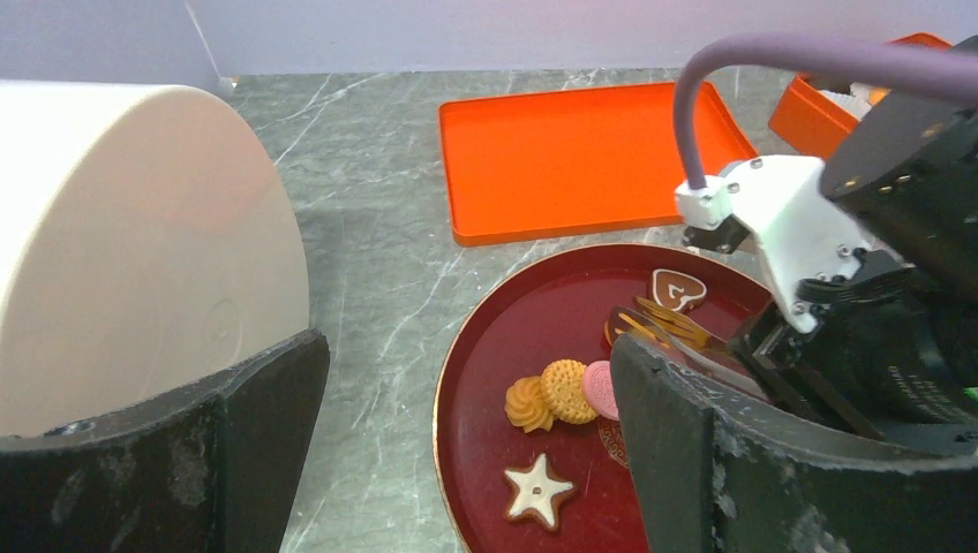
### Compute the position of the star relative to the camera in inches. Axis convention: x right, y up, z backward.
[1.4, -5.4, -12.7]

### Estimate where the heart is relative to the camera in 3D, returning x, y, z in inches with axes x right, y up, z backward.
[6.2, -0.3, -16.2]

